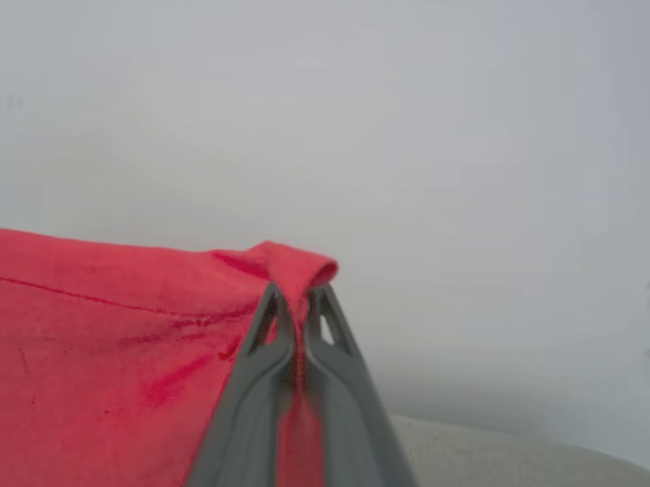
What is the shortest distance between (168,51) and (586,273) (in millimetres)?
492

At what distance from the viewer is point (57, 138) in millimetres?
463

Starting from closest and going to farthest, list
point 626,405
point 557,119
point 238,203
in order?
1. point 557,119
2. point 238,203
3. point 626,405

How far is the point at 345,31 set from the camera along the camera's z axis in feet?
1.250

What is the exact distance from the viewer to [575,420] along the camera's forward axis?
0.605m

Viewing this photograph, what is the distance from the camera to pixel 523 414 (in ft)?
1.998

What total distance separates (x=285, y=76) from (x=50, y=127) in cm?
28.0

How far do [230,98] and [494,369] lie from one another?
469mm

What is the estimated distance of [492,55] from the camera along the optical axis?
0.378m

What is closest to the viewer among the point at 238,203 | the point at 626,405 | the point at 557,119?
the point at 557,119

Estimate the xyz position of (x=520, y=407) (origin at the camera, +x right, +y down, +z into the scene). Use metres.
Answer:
(0.275, 0.231, 0.602)

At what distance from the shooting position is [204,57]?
40.3cm

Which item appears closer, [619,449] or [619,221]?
[619,221]

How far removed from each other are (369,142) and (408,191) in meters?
0.067

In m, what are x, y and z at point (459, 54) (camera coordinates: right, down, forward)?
(0.116, -0.164, 0.381)

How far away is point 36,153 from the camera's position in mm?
476

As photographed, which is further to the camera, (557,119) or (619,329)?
(619,329)

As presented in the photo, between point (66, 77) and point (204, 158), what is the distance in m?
0.164

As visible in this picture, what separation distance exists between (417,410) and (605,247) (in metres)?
0.334

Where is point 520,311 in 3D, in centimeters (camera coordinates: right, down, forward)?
(23.0, 8.1, 51.3)

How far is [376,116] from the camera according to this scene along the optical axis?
41.5 cm

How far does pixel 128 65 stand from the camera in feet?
1.358

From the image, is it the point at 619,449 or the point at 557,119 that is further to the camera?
the point at 619,449
